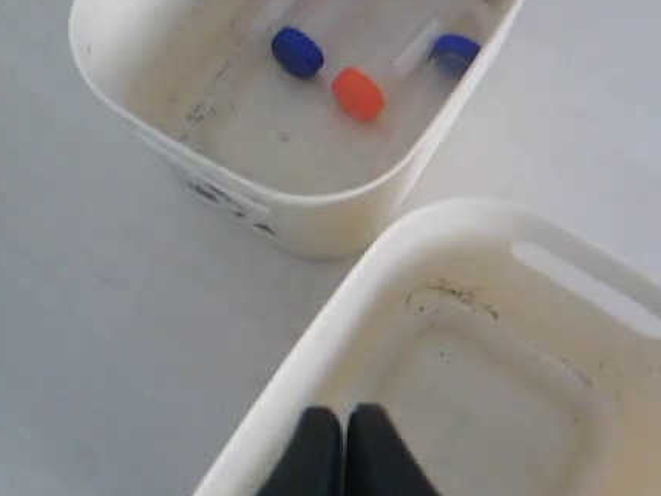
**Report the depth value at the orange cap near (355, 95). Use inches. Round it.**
19

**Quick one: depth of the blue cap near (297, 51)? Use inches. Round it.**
19

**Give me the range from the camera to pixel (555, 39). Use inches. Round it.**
20

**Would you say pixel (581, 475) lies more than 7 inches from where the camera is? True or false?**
true

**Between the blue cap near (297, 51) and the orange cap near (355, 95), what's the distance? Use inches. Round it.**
2

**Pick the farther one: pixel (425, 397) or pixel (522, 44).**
pixel (522, 44)

